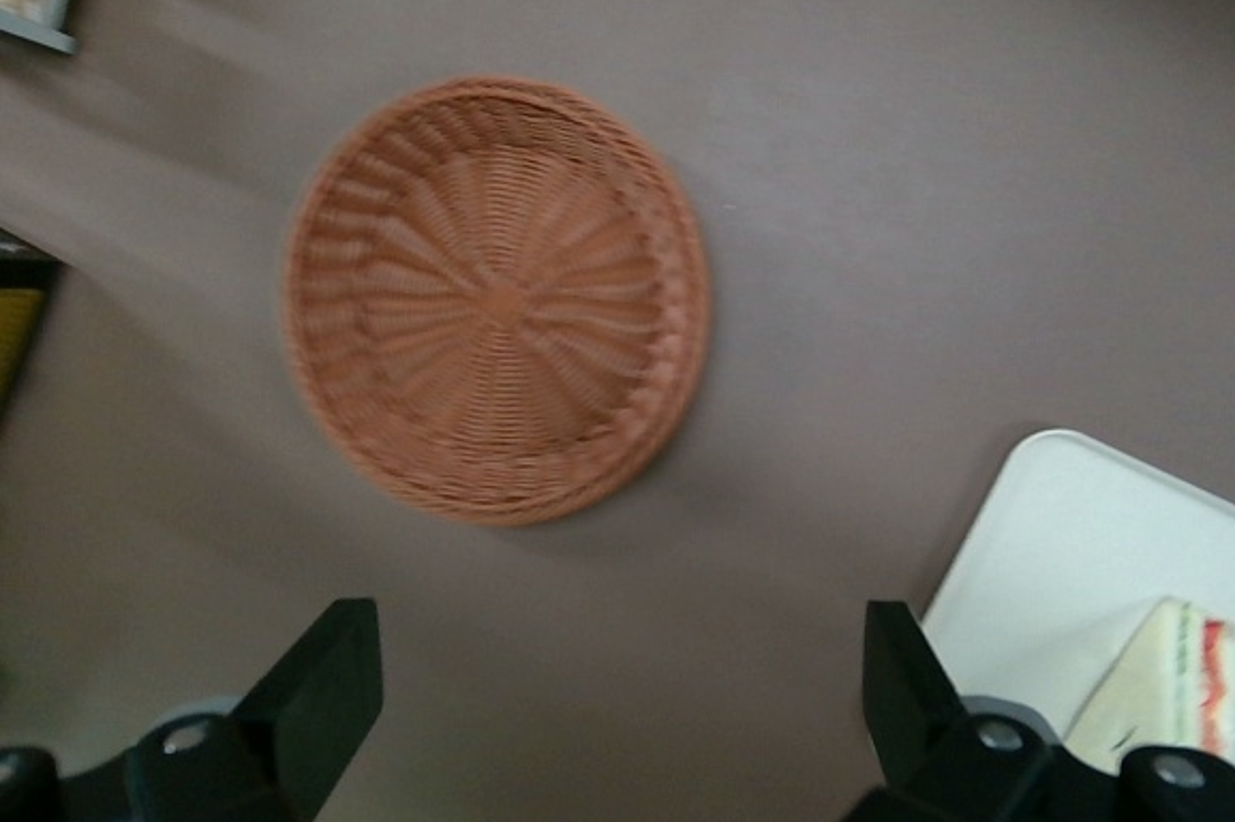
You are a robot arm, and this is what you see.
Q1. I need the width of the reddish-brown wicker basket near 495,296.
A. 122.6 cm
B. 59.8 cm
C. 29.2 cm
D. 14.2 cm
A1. C

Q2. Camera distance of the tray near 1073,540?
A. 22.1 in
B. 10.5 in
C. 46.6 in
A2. A

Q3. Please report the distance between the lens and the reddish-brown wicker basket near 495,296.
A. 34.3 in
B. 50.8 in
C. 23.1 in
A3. C

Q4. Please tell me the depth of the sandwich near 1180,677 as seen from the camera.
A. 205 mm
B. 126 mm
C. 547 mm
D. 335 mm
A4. C

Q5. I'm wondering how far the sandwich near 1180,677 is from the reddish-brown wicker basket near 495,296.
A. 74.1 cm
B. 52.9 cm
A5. B

